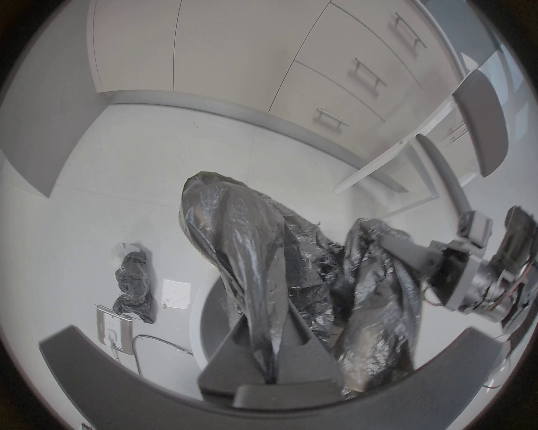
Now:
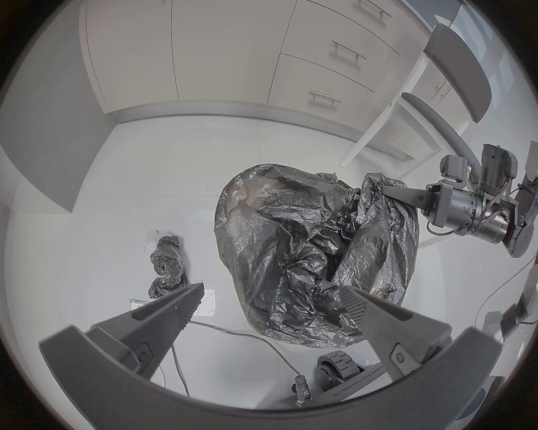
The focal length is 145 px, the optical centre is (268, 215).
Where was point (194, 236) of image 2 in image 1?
[164, 252]
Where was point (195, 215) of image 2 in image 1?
[167, 228]
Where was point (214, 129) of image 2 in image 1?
[206, 129]
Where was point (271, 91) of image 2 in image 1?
[275, 100]
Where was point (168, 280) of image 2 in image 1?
[132, 299]
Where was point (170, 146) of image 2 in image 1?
[155, 142]
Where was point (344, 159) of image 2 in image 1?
[339, 185]
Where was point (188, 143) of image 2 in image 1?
[175, 141]
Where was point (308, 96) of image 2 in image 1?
[314, 112]
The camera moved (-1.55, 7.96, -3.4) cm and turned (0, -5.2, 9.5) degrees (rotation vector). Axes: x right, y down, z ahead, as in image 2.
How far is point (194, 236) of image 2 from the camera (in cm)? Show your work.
Same point in image 1: (164, 252)
Lens distortion: too large to triangulate
Depth by eye ≈ 37.9 cm
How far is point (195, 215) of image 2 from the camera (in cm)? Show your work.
Same point in image 1: (167, 228)
Lens distortion: too large to triangulate
Depth by eye ≈ 40.2 cm
